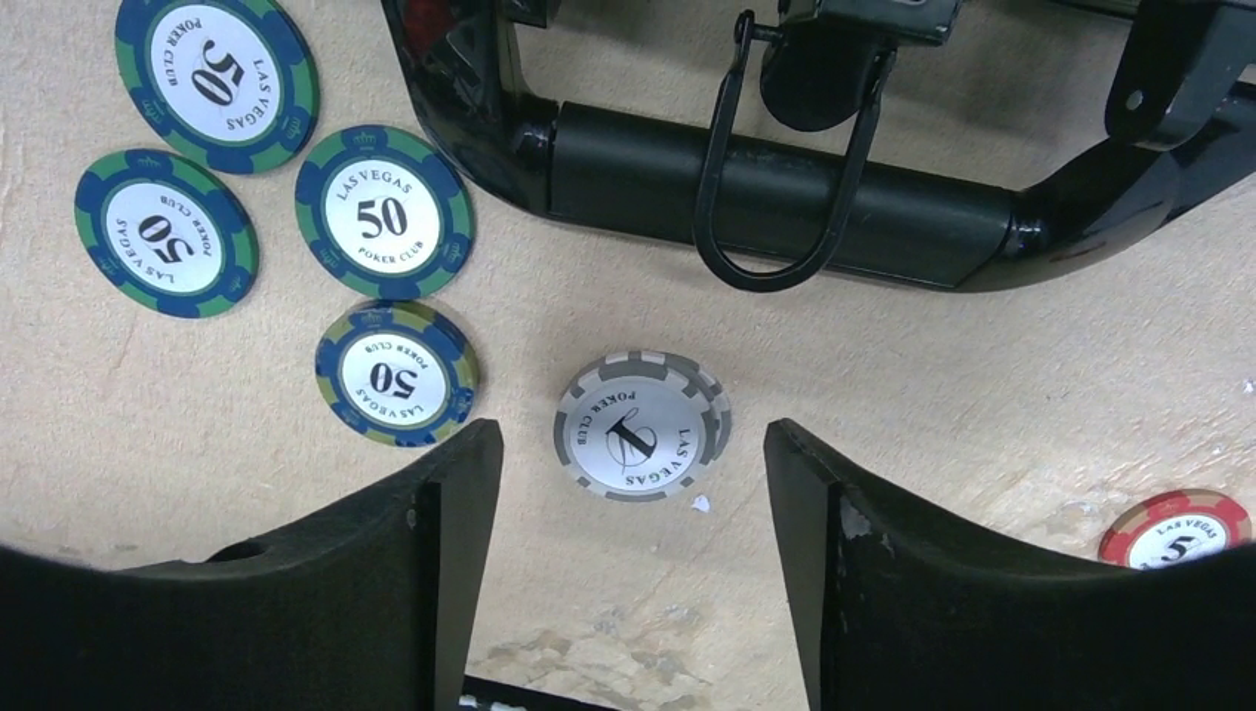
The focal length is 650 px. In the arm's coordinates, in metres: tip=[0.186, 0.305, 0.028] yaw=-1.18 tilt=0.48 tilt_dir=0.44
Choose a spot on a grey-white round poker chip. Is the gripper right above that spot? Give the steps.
Grey-white round poker chip: at (634, 421)
Where the gripper would land: (634, 413)
Offset right in the picture ≈ 0.000 m
Offset up in the picture ≈ -0.002 m
Picture right, in the arm's axes = (cos(yaw), sin(yaw)) = (cos(-1.18), sin(-1.18)) = (0.381, -0.925)
Picture up, in the arm's axes = (-sin(yaw), cos(yaw)) = (0.925, 0.381)
Move = offset right * picture right + offset up * picture up = 0.000 * (0.381, -0.925) + (-0.002) * (0.925, 0.381) = (-0.002, -0.001) m
Goal = tip + move = (0.186, 0.305) + (-0.002, -0.001) = (0.184, 0.304) m
Distance to move = sqrt((-0.002)^2 + (-0.001)^2) = 0.002 m
Lined up (within 0.02 m)? 0.002 < 0.02, so yes
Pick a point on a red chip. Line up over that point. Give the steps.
Red chip: at (1188, 522)
Where the gripper would land: (634, 413)
Offset right in the picture ≈ 0.157 m
Offset up in the picture ≈ -0.039 m
Picture right, in the arm's axes = (cos(yaw), sin(yaw)) = (cos(-1.18), sin(-1.18)) = (0.381, -0.925)
Picture up, in the arm's axes = (-sin(yaw), cos(yaw)) = (0.925, 0.381)
Move = offset right * picture right + offset up * picture up = 0.157 * (0.381, -0.925) + (-0.039) * (0.925, 0.381) = (0.024, -0.160) m
Goal = tip + move = (0.186, 0.305) + (0.024, -0.160) = (0.210, 0.145) m
Distance to move = sqrt(0.024^2 + (-0.160)^2) = 0.162 m
Lined up before moving (within 0.02 m)? 0.162 >= 0.02, so no
